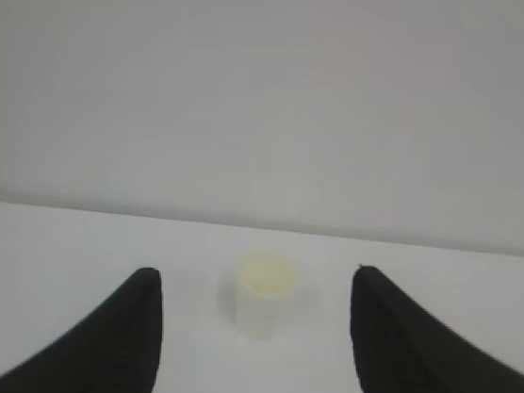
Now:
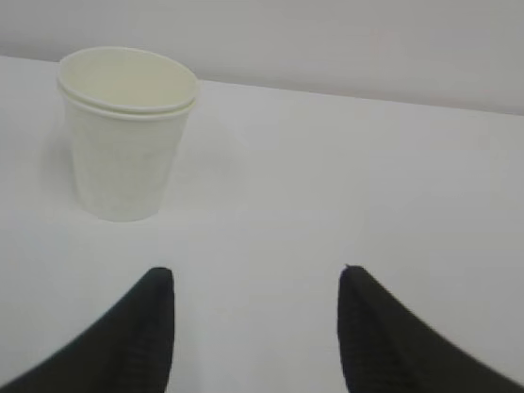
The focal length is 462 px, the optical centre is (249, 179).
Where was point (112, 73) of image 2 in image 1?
[258, 270]
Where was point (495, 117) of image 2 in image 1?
[520, 269]
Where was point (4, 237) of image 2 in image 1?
[205, 351]
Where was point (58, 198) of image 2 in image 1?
[227, 329]
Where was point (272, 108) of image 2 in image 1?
[347, 263]
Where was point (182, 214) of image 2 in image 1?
[288, 343]
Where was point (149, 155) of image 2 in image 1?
[275, 319]
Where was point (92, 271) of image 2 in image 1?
[245, 375]
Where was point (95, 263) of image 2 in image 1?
[246, 370]
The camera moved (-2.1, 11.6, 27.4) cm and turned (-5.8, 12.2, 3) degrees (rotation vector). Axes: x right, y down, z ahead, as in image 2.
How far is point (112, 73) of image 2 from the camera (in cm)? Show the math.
Match in image 1: (258, 270)
Lens distortion: small
Corrected for the turn = (258, 270) rotated by (5.8, -12.2, -3) degrees = (163, 225)
Disparity in y = 225 - 73 = 152 px
Pixels from centre = 225 - 179 = 46 px
Depth = (focal length · move down - pixels from centre · move ahead) / disparity = (462 · 11.6 - 46 · 27.4) / 152 = (5359.2 - 1260.4) / 152 = 4098.8 / 152 = 27.0 cm
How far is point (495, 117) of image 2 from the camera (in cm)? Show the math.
Match in image 1: (520, 269)
Lens distortion: small
Corrected for the turn = (520, 269) rotated by (5.8, -12.2, -3) degrees = (401, 205)
Disparity in x = 401 - 495 = -94 px
Pixels from centre = 401 - 249 = 152 px
Depth = (focal length · move right - pixels from centre · move ahead) / disparity = (462 · (-2.1) - 152 · 27.4) / (-94) = (-970.2 - 4164.8) / (-94) = -5135 / (-94) = 54.6 cm
